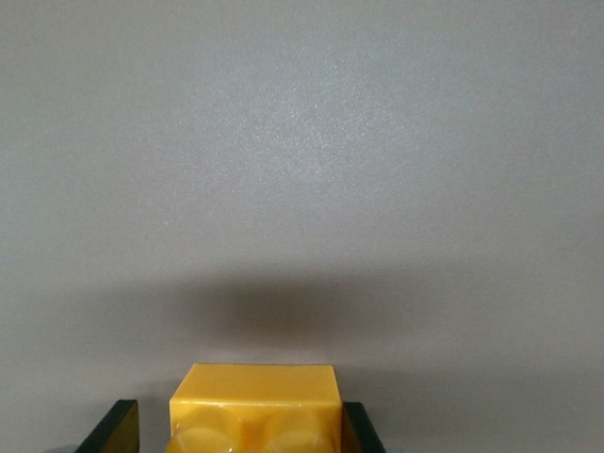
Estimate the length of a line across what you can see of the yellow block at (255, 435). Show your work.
Real span: about 5.8 cm
Edge pixels: (171, 433), (339, 437)
Apparent span = sqrt((339 - 171)^2 + (437 - 433)^2) = 168 px
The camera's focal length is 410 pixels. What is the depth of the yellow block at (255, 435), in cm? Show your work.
Depth = focal length * real span / apparent span = 410 * 5.8 / 168 = 14.2 cm
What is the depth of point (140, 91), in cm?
17.0
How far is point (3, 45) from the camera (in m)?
0.17
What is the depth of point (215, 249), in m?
0.18
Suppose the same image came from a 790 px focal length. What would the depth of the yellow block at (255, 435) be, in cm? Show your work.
Depth = focal length * real span / apparent span = 790 * 5.8 / 168 = 27.3 cm
